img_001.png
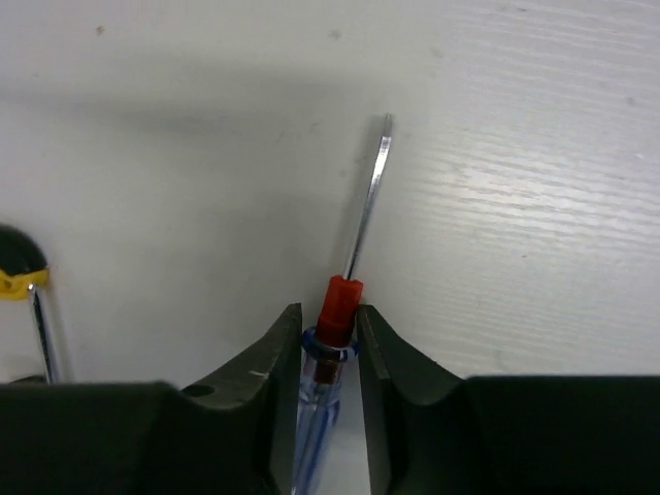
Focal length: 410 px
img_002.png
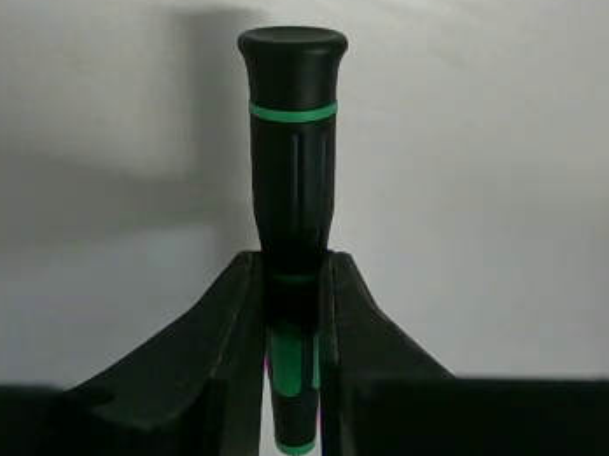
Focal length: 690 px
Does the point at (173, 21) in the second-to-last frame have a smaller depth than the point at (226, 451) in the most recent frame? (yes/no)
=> No.
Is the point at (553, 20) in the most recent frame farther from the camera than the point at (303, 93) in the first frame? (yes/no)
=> Yes.
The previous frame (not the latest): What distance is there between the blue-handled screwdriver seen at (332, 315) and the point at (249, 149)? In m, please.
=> Approx. 0.06 meters.
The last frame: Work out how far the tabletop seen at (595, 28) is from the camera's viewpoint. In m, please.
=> Approx. 0.18 meters.
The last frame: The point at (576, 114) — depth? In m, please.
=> Approx. 0.19 meters.
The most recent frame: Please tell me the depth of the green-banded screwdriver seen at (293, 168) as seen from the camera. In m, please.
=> Approx. 0.12 meters.
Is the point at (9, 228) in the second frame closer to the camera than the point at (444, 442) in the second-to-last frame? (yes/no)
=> No.
